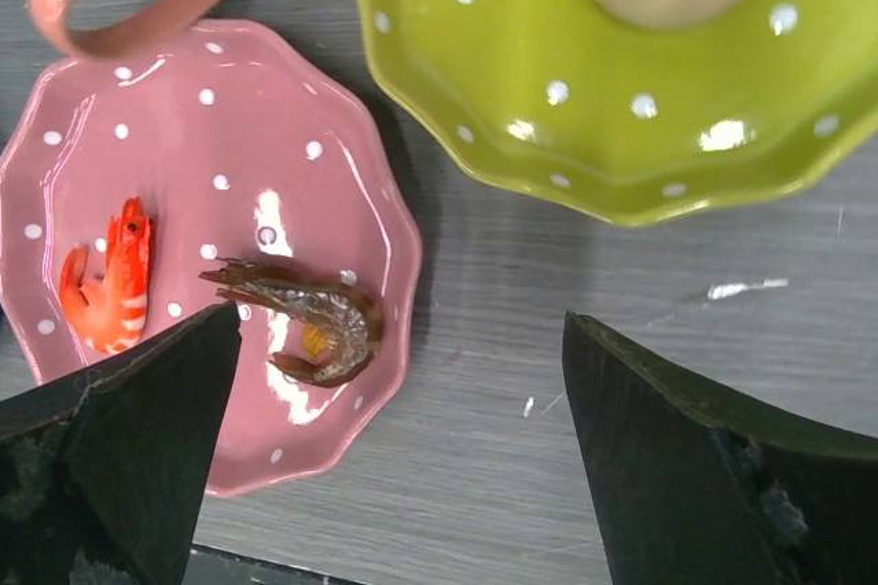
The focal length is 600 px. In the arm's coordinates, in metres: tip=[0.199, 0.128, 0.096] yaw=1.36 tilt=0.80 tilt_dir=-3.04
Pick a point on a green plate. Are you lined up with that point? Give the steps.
Green plate: at (614, 118)
Going straight down, the gripper lands at: (469, 272)
Error right in the picture ~ 0.051 m
Error up in the picture ~ 0.057 m
Picture right, in the arm's axes = (cos(yaw), sin(yaw)) = (cos(1.36), sin(1.36)) = (0.209, 0.978)
Picture up, in the arm's axes = (-sin(yaw), cos(yaw)) = (-0.978, 0.209)
Move = error right * picture right + error up * picture up = 0.051 * (0.209, 0.978) + 0.057 * (-0.978, 0.209) = (-0.045, 0.062) m
Target = tip + move = (0.199, 0.128) + (-0.045, 0.062) = (0.154, 0.190) m
Length of the move = sqrt((-0.045)**2 + 0.062**2) = 0.077 m
Lined up (within 0.02 m)? 0.077 >= 0.02, so no
